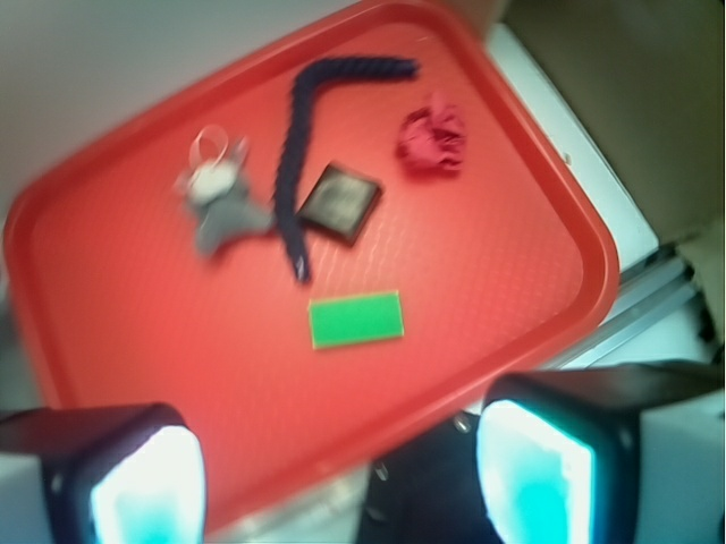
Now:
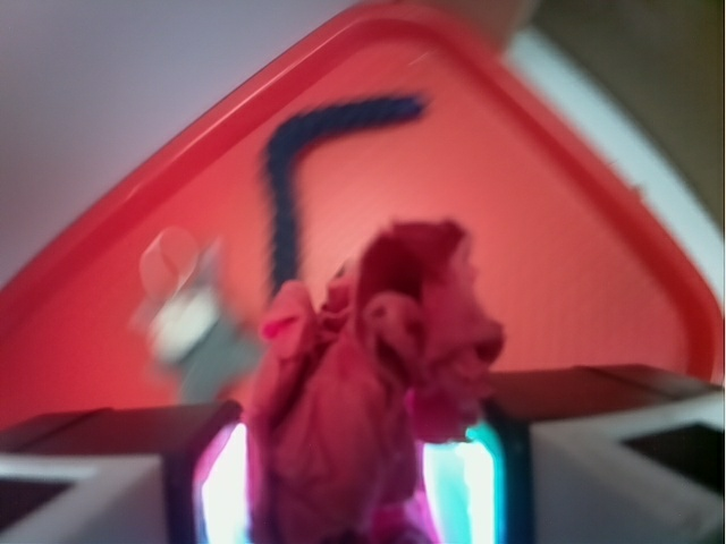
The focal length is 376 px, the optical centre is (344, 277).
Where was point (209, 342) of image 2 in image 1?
[227, 196]
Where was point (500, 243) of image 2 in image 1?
[454, 176]
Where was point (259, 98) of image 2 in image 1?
[298, 43]
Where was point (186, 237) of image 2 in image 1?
[224, 133]
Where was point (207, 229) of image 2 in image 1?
[240, 130]
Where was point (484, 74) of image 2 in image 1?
[465, 55]
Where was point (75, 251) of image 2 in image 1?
[140, 127]
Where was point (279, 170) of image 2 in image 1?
[302, 94]
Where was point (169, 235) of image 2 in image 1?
[212, 129]
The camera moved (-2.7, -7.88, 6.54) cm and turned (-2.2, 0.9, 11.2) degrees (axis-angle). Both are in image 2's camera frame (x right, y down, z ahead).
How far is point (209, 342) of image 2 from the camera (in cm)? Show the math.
Same point in image 1: (227, 196)
Lens distortion: small
Corrected for the turn = (227, 196) rotated by (2.2, -0.9, -11.2) degrees = (204, 206)
Shift in y = 206 − 342 = -136 px
Pixels from centre = 206 − 277 = -71 px
Depth = (focal length × move down − pixels from centre × move ahead) ÷ shift = (376 × (-7.88) − (-71) × 6.54) ÷ (-136) = (-2962.88 − (-464.34)) ÷ (-136) = -2498.54 ÷ (-136) = 18.4 cm
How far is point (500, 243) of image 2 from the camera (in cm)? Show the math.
Same point in image 1: (454, 176)
Lens distortion: small
Corrected for the turn = (454, 176) rotated by (2.2, -0.9, -11.2) degrees = (426, 142)
Shift in y = 142 − 243 = -101 px
Pixels from centre = 142 − 277 = -135 px
Depth = (focal length × move down − pixels from centre × move ahead) ÷ shift = (376 × (-7.88) − (-135) × 6.54) ÷ (-101) = (-2962.88 − (-882.9)) ÷ (-101) = -2079.98 ÷ (-101) = 20.6 cm
